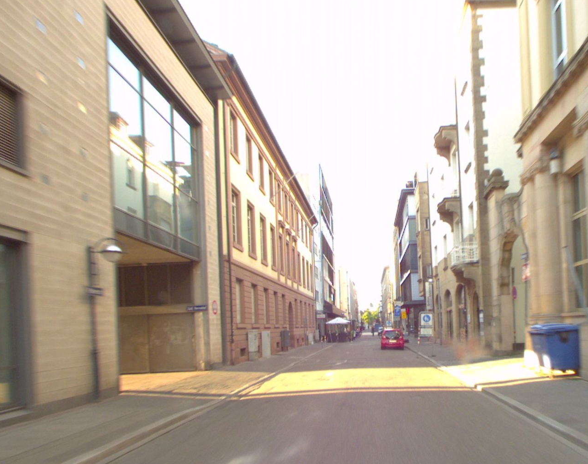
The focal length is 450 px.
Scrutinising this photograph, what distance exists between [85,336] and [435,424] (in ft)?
25.7

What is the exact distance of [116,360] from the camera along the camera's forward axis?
11.3m

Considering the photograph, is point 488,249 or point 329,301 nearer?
point 488,249

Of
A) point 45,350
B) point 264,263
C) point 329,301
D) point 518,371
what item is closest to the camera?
point 45,350

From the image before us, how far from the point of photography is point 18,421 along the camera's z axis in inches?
319

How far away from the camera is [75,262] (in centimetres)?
1041

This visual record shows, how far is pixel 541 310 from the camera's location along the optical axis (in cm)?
1195

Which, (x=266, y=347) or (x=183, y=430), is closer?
(x=183, y=430)

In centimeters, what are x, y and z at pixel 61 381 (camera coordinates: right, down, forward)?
(-461, 300, 931)

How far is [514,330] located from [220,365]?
41.2 feet

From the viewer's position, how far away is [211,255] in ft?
61.5

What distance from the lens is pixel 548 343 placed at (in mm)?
9883

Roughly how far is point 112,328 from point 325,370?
816cm

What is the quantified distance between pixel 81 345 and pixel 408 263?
48.1 meters

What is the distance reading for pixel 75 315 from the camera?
1011cm

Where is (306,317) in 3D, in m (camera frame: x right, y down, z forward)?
(1.40, 8.24, 43.35)

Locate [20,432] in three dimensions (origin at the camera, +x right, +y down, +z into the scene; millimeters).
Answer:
(-4357, 3203, 7391)

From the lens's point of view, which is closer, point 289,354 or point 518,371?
point 518,371

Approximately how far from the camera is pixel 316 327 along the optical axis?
49.5m

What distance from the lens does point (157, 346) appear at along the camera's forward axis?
17.8m

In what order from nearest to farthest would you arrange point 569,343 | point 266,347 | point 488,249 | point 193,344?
point 569,343 → point 193,344 → point 488,249 → point 266,347

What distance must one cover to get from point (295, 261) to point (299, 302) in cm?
367

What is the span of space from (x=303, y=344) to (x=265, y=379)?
25.2 metres
